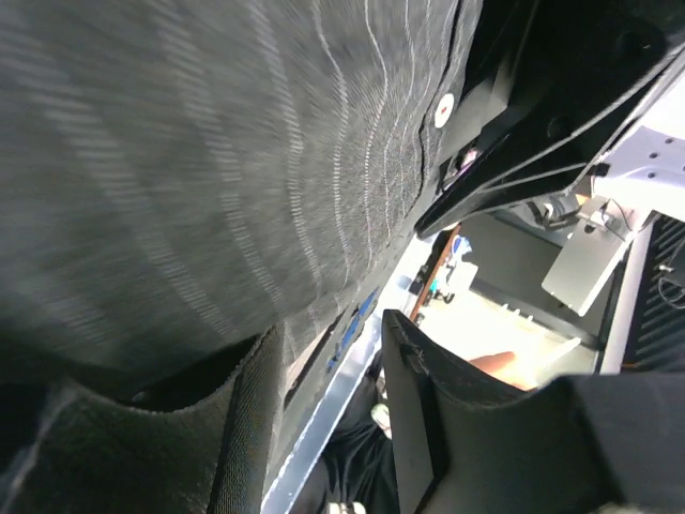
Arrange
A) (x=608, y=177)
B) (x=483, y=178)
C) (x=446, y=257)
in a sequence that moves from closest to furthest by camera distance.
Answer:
1. (x=483, y=178)
2. (x=608, y=177)
3. (x=446, y=257)

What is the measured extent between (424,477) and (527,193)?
0.163m

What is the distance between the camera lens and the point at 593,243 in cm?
107.3

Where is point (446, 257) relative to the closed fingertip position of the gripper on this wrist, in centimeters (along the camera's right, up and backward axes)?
(81.1, 3.2, -313.9)

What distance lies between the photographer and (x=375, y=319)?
19.85 inches

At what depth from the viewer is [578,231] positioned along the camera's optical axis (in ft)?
3.718

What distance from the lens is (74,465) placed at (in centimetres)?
3.6

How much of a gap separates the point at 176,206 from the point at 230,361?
43 mm

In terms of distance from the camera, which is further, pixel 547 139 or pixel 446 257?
pixel 446 257

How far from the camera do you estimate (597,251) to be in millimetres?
1059

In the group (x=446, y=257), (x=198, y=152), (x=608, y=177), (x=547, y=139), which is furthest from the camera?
(x=446, y=257)

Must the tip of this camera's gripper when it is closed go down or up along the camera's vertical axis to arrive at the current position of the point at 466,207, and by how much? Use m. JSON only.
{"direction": "up", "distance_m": 0.043}

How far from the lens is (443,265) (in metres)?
3.328

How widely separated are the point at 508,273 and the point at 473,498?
3.897 m

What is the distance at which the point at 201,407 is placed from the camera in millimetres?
60

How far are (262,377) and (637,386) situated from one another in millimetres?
89

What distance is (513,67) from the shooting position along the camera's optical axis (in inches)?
7.08

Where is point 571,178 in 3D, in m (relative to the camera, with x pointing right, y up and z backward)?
(0.108, 0.038, -0.198)

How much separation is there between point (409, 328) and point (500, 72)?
0.121m

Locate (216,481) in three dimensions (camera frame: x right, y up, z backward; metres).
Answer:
(-0.020, -0.036, -0.067)

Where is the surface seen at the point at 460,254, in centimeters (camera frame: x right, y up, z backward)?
(92.7, 4.0, -332.6)

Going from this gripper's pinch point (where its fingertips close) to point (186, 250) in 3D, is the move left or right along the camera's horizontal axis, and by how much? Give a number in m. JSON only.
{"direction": "left", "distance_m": 0.024}

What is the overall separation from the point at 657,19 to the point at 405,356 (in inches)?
4.68

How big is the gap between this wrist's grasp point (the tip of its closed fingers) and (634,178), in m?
0.375

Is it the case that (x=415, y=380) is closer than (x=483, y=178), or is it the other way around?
(x=415, y=380)

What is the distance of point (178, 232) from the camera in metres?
0.069

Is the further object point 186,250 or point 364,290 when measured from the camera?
point 364,290
